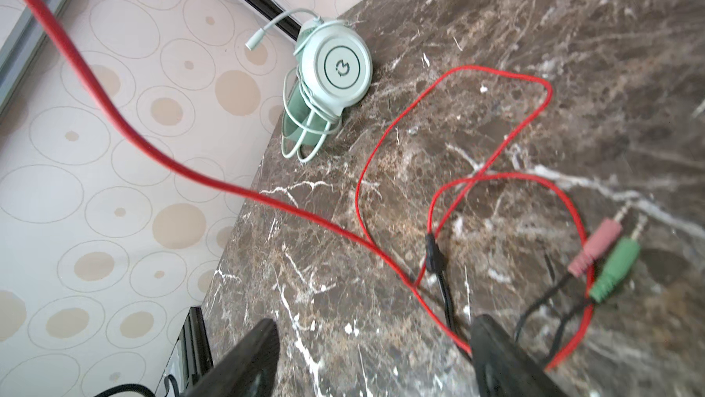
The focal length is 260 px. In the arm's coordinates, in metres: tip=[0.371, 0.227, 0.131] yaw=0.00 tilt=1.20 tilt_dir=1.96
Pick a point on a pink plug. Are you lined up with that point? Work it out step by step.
Pink plug: at (607, 234)
Where the gripper would land if lowered straight down: (504, 342)
Error right in the picture ≈ 0.072 m
Error up in the picture ≈ 0.044 m
Picture right, in the arm's axes = (cos(yaw), sin(yaw)) = (cos(0.00), sin(0.00)) = (1.000, 0.000)
Picture up, in the arm's axes = (-sin(yaw), cos(yaw)) = (0.000, 1.000)
Move = error right * picture right + error up * picture up = 0.072 * (1.000, 0.000) + 0.044 * (0.000, 1.000) = (0.072, 0.044) m
Goal = tip + move = (0.371, 0.227) + (0.072, 0.044) = (0.443, 0.271) m
Distance to move = sqrt(0.072^2 + 0.044^2) = 0.084 m
Lined up (within 0.02 m)? 0.084 >= 0.02, so no
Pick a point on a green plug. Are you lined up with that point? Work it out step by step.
Green plug: at (620, 261)
Where the gripper would land if lowered straight down: (504, 342)
Error right in the picture ≈ 0.072 m
Error up in the picture ≈ 0.030 m
Picture right, in the arm's axes = (cos(yaw), sin(yaw)) = (cos(0.00), sin(0.00)) = (1.000, 0.000)
Picture up, in the arm's axes = (-sin(yaw), cos(yaw)) = (0.000, 1.000)
Move = error right * picture right + error up * picture up = 0.072 * (1.000, 0.000) + 0.030 * (0.000, 1.000) = (0.072, 0.030) m
Goal = tip + move = (0.371, 0.227) + (0.072, 0.030) = (0.443, 0.257) m
Distance to move = sqrt(0.072^2 + 0.030^2) = 0.078 m
Lined up (within 0.02 m)? 0.078 >= 0.02, so no
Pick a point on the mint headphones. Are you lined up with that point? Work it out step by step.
Mint headphones: at (333, 70)
Where the gripper would land if lowered straight down: (504, 342)
Error right in the picture ≈ -0.119 m
Error up in the picture ≈ 0.300 m
Picture right, in the arm's axes = (cos(yaw), sin(yaw)) = (cos(0.00), sin(0.00)) = (1.000, 0.000)
Picture up, in the arm's axes = (-sin(yaw), cos(yaw)) = (0.000, 1.000)
Move = error right * picture right + error up * picture up = -0.119 * (1.000, 0.000) + 0.300 * (0.000, 1.000) = (-0.119, 0.300) m
Goal = tip + move = (0.371, 0.227) + (-0.119, 0.300) = (0.252, 0.527) m
Distance to move = sqrt((-0.119)^2 + 0.300^2) = 0.323 m
Lined up (within 0.02 m)? 0.323 >= 0.02, so no
